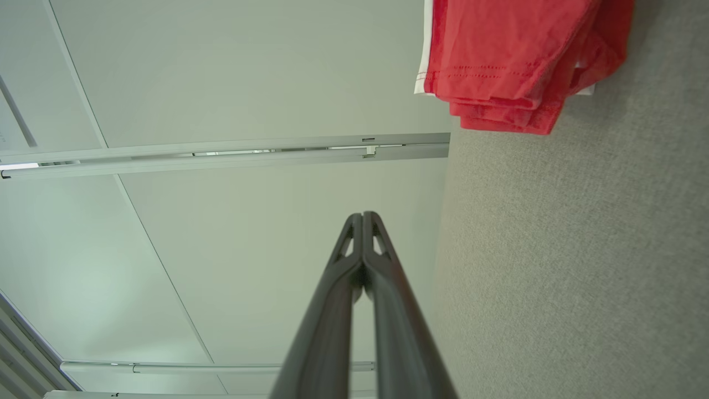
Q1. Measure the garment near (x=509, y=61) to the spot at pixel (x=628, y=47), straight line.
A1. ~5.3cm

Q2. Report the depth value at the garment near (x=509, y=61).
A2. ~12.3cm

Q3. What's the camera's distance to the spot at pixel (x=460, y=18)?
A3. ~14.8cm

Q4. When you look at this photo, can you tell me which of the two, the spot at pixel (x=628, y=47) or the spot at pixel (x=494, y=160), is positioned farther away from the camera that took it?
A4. the spot at pixel (x=494, y=160)

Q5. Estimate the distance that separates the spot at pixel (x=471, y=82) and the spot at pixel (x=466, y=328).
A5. ~29.5cm

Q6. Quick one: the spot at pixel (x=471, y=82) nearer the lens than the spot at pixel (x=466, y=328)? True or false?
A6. true

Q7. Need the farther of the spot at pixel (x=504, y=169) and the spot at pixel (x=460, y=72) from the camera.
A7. the spot at pixel (x=504, y=169)

